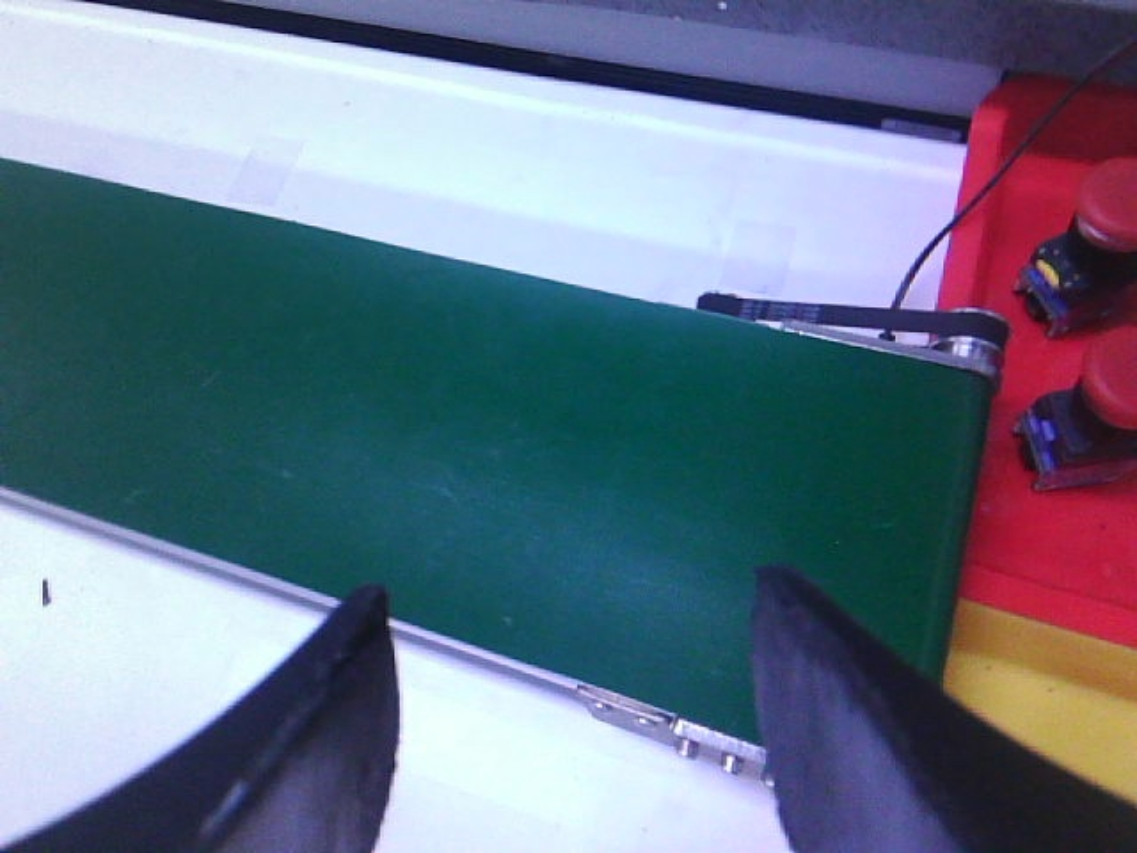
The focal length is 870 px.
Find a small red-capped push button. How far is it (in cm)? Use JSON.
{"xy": [1111, 356], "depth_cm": 31.0}
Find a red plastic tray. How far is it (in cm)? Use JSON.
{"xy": [1052, 555], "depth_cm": 35.5}
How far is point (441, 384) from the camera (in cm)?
34.6
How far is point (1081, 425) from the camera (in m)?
0.33
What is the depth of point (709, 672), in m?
0.29
